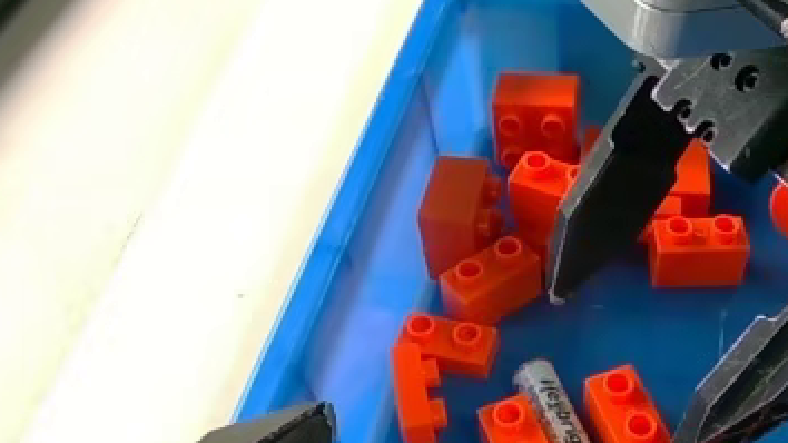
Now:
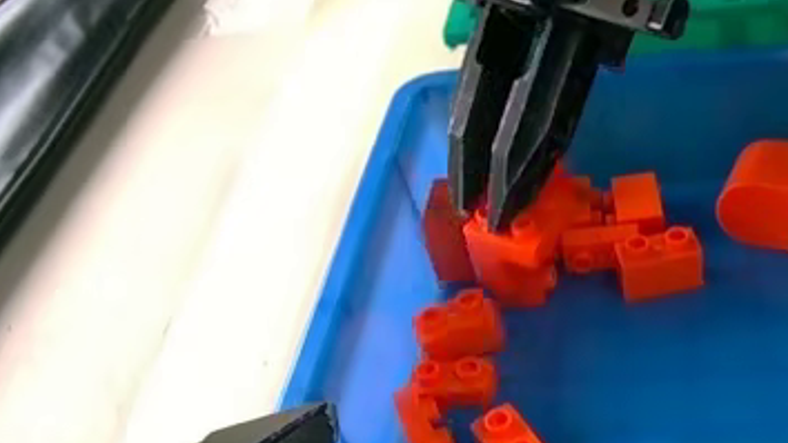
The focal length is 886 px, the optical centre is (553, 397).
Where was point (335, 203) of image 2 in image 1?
[341, 103]
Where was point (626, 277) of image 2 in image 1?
[660, 261]
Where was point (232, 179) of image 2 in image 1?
[226, 50]
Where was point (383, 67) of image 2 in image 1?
out of view
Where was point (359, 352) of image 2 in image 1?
[355, 312]
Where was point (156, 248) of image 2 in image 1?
[130, 120]
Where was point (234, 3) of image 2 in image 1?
out of view
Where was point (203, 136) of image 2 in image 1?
out of view
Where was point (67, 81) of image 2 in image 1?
out of view
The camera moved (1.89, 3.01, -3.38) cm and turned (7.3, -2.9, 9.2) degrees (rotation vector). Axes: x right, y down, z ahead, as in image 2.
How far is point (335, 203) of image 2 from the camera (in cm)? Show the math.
Same point in image 1: (341, 103)
Lens distortion: small
Corrected for the turn = (341, 103) rotated by (-7.3, 2.9, -9.2) degrees = (360, 258)
Parallax in y = 258 - 203 = 55 px
Pixels from centre = 258 - 397 = -139 px
Depth = (focal length * move down - pixels from centre * move ahead) / parallax = (886 * 3.01 - (-139) * (-3.38)) / 55 = (2666.86 - 469.82) / 55 = 2197.04 / 55 = 39.9 cm
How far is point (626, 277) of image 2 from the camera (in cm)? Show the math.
Same point in image 1: (660, 261)
Lens distortion: small
Corrected for the turn = (660, 261) rotated by (-7.3, 2.9, -9.2) degrees = (690, 355)
Parallax in y = 355 - 277 = 78 px
Pixels from centre = 355 - 397 = -42 px
Depth = (focal length * move down - pixels from centre * move ahead) / parallax = (886 * 3.01 - (-42) * (-3.38)) / 78 = (2666.86 - 141.96) / 78 = 2524.9 / 78 = 32.4 cm
